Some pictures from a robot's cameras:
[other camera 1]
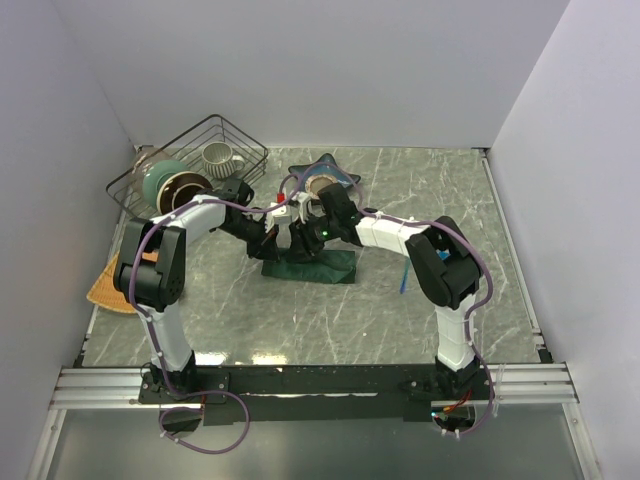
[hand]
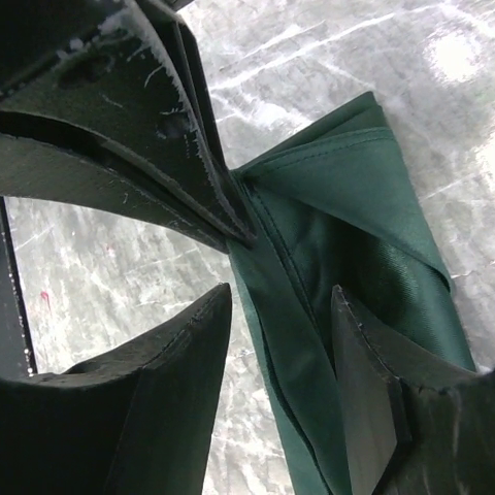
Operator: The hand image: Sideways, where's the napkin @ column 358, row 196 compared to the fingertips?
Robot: Right 1.3 inches
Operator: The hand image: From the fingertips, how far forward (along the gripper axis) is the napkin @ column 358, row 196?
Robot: About 1.7 inches
